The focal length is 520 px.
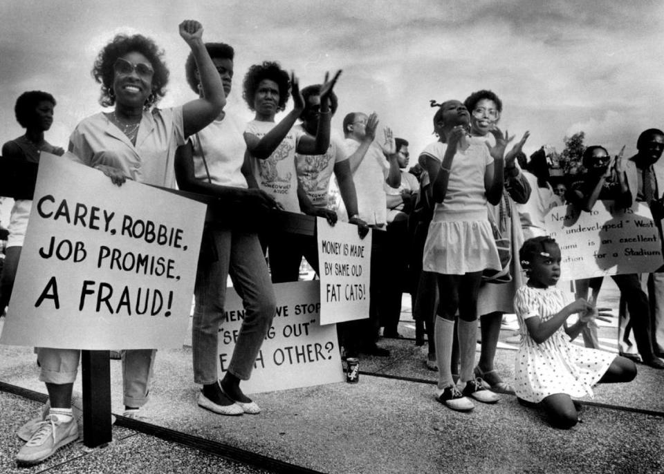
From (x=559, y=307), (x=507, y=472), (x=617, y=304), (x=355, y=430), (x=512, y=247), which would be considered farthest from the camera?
(x=617, y=304)

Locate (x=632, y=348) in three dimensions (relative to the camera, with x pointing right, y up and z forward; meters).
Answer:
(2.58, -0.96, 4.46)

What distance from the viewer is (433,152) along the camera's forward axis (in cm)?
324

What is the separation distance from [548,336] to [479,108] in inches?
68.8

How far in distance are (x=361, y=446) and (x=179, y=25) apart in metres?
2.01

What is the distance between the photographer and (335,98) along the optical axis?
3.92 metres

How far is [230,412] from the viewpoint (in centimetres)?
265

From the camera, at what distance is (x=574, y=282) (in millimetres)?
4887

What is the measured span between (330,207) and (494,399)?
2.09 m

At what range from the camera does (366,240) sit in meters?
3.66

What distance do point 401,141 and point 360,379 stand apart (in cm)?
328

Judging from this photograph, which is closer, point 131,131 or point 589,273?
point 131,131

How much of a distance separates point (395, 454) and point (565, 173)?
11.3ft

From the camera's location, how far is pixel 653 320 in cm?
437

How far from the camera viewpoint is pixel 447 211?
3225mm

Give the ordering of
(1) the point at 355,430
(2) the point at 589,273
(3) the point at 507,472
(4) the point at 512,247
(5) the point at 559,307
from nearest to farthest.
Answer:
(3) the point at 507,472 → (1) the point at 355,430 → (5) the point at 559,307 → (4) the point at 512,247 → (2) the point at 589,273

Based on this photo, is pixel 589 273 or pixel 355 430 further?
pixel 589 273

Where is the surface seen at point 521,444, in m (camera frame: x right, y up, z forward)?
(0.85, -0.94, 2.34)

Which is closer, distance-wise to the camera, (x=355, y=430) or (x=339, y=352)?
(x=355, y=430)

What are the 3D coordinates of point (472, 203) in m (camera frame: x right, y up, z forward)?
(0.86, 0.21, 3.19)

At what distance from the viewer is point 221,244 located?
2625 mm

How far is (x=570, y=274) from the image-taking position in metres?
4.29

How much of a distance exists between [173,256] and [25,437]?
0.95 metres
